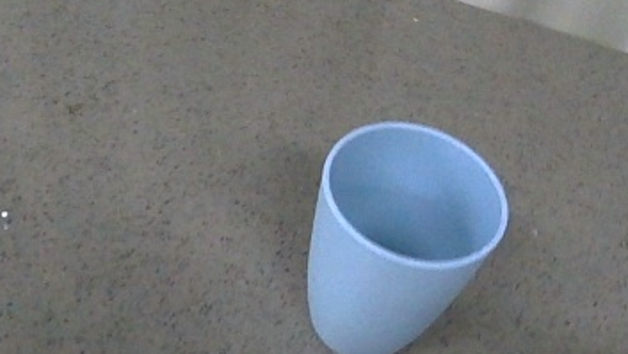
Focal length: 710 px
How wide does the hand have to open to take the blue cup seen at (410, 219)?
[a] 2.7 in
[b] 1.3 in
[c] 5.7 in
a
